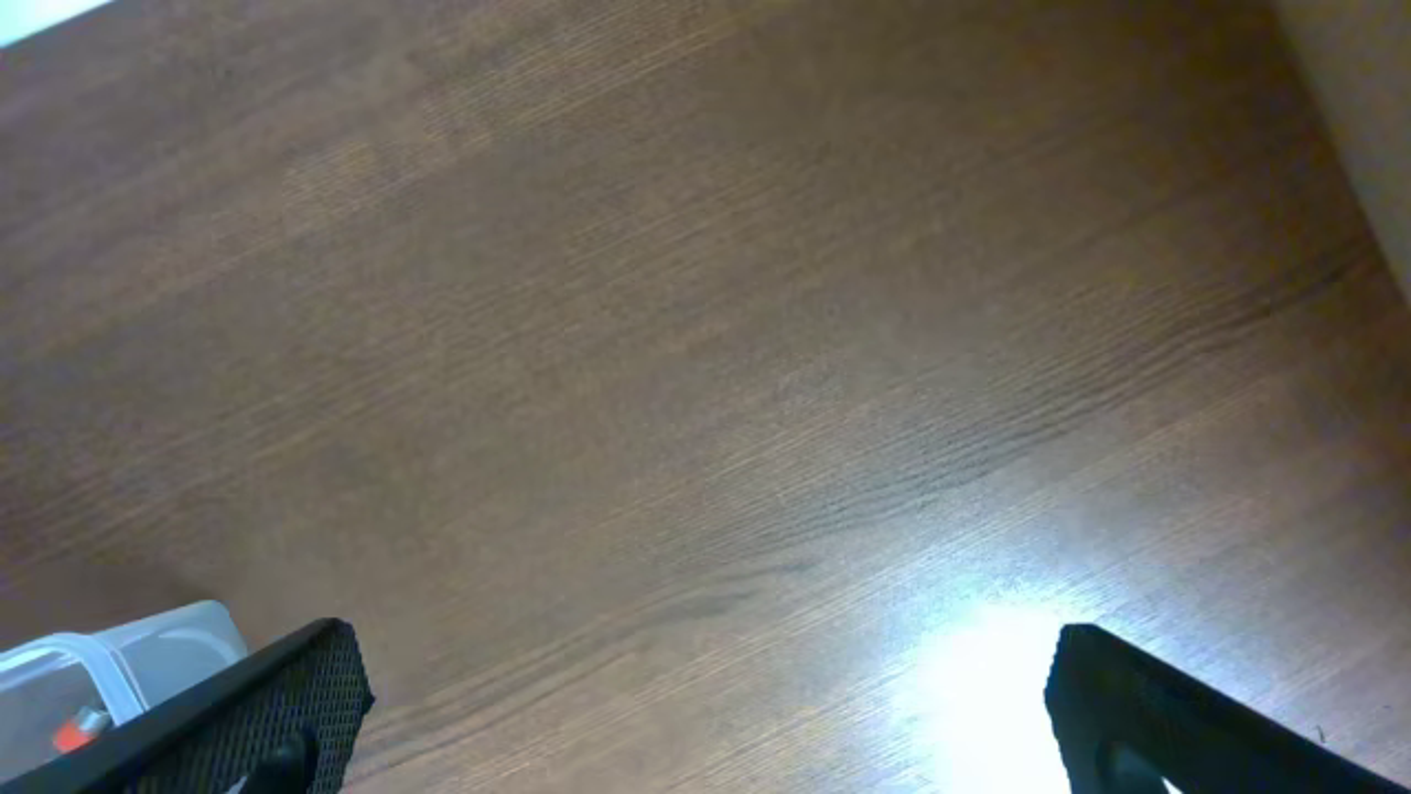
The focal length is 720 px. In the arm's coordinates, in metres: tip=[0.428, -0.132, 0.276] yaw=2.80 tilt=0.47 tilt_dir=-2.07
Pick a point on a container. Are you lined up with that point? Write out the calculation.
Container: at (67, 662)
Spot straight below the gripper: (659, 480)
Gap right in the image ≈ -0.225 m
Gap up in the image ≈ -0.062 m
Image right, in the arm's axes = (cos(yaw), sin(yaw)) = (cos(2.80), sin(2.80)) = (-0.942, 0.335)
Image up, in the arm's axes = (-sin(yaw), cos(yaw)) = (-0.335, -0.942)
Move = gap right · image right + gap up · image up = -0.225 · (-0.942, 0.335) + (-0.062) · (-0.335, -0.942) = (0.233, -0.017) m
New position = tip + move = (0.428, -0.132) + (0.233, -0.017) = (0.661, -0.149) m
Distance to move = √(0.233² + (-0.017)²) = 0.234 m
Lined up (within 0.02 m)? 0.234 ≥ 0.02, so no
